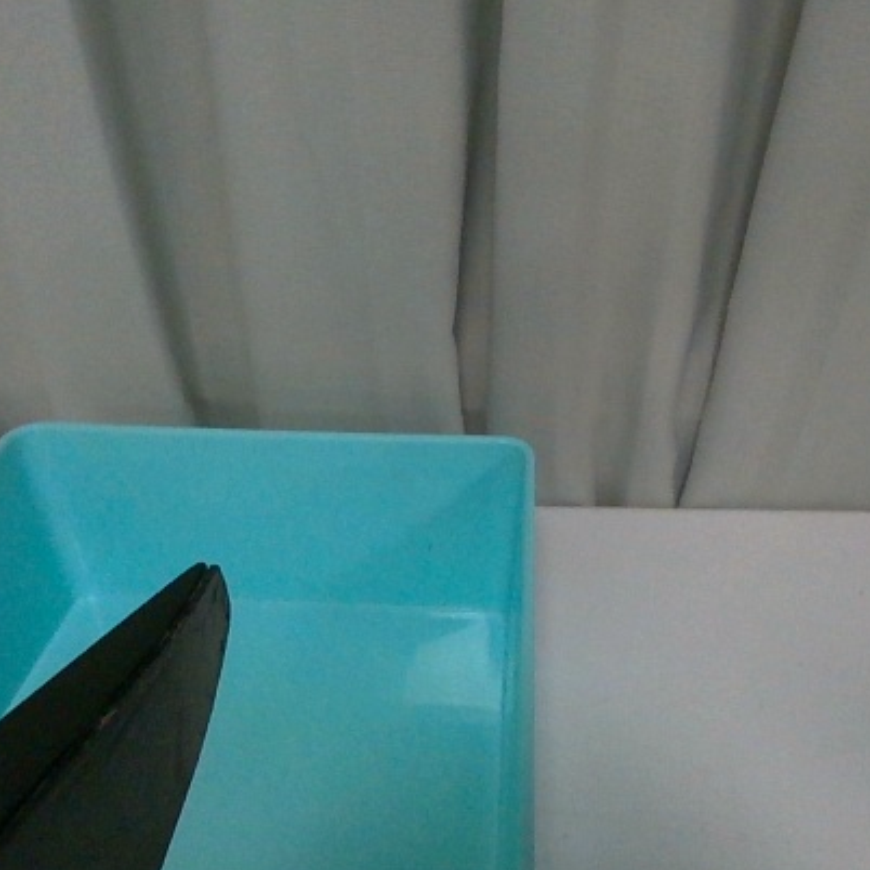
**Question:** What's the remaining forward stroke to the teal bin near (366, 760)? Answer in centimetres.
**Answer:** 15.9 cm

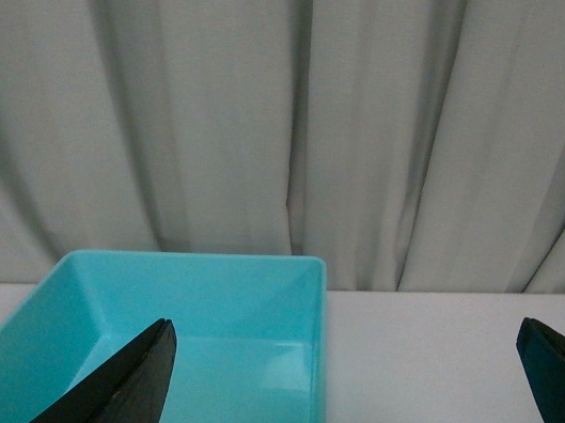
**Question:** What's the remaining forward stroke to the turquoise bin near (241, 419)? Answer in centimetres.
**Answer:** 15.7 cm

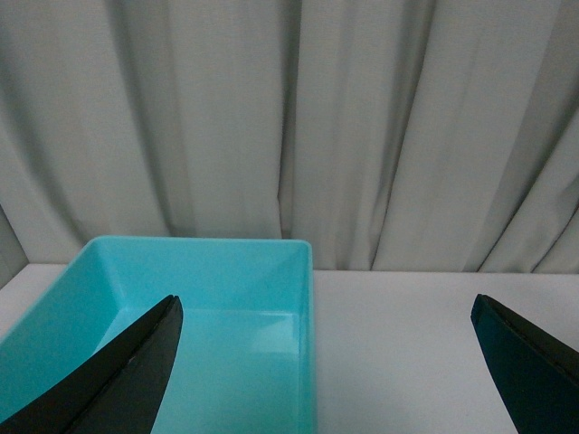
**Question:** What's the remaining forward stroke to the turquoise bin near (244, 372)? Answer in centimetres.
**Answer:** 16.5 cm

